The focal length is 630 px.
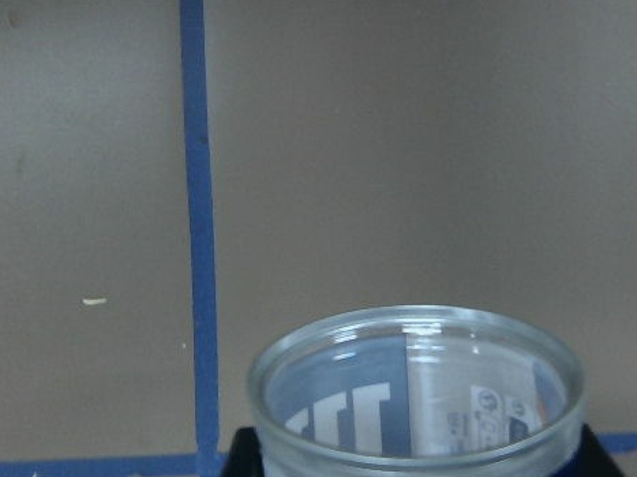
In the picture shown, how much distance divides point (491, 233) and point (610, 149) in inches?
2.65

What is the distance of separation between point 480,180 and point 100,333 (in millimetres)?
177

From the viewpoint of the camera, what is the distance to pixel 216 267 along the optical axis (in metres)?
0.276

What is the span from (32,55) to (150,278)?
10.4 centimetres

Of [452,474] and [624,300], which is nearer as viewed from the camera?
[452,474]

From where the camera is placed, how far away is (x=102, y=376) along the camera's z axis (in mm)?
277

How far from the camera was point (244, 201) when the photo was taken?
10.81 inches

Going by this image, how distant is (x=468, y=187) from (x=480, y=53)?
5.9 centimetres

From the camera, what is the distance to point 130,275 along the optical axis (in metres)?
0.275

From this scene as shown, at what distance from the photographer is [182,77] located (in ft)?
0.886

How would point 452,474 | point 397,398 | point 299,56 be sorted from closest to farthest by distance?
1. point 452,474
2. point 397,398
3. point 299,56

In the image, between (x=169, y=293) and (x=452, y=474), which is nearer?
(x=452, y=474)

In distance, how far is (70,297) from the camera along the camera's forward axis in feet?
0.901

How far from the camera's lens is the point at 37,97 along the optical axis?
26.9 cm

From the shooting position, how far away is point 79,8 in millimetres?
267

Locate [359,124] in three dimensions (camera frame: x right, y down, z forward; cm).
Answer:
(1.8, -5.0, 27.4)

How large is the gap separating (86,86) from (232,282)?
0.334 feet

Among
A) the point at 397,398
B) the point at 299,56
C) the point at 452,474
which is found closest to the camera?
the point at 452,474

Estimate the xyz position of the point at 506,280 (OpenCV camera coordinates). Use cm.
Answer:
(8.5, 1.9, 28.2)

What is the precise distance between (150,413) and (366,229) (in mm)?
122

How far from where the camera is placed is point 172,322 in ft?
0.908

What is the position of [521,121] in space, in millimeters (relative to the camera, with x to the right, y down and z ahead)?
(91, -52, 277)

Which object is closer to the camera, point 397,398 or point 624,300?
point 397,398
